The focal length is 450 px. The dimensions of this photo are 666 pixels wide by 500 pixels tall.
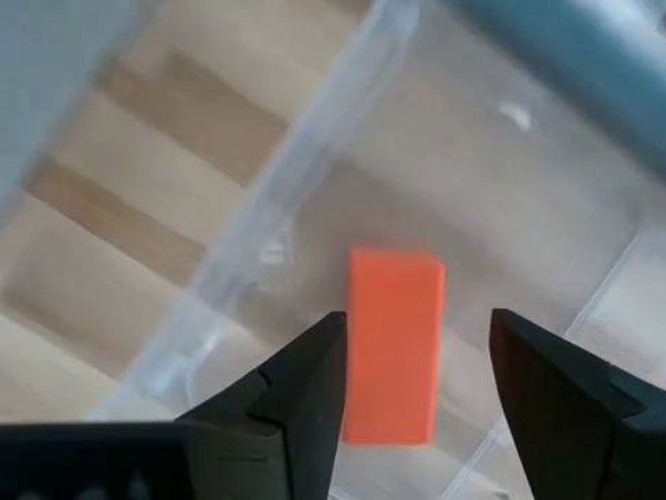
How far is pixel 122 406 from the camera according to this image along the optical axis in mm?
187

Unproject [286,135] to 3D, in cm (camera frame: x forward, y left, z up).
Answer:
(16.8, 1.6, 4.2)

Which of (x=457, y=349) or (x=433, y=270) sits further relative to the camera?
(x=457, y=349)

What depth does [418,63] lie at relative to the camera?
16.3 centimetres

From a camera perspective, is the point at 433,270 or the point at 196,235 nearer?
the point at 433,270

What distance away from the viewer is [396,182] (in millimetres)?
169

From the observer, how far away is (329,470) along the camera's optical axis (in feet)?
0.28

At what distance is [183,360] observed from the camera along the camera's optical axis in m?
0.19

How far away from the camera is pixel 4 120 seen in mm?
167

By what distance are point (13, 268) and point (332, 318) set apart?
13.9 centimetres

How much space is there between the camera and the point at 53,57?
0.16m

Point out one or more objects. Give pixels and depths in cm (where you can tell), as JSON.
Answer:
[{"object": "red-orange block", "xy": [394, 364], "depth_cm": 14.1}, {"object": "clear bin", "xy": [276, 250]}]

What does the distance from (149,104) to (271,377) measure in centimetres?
13.1

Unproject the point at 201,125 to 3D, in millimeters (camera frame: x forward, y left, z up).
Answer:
(168, 47, 45)

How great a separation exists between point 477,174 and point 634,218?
0.225 feet

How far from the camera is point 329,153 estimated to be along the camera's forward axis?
0.552ft

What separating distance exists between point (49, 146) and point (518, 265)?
17.8cm

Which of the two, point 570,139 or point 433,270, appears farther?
point 570,139
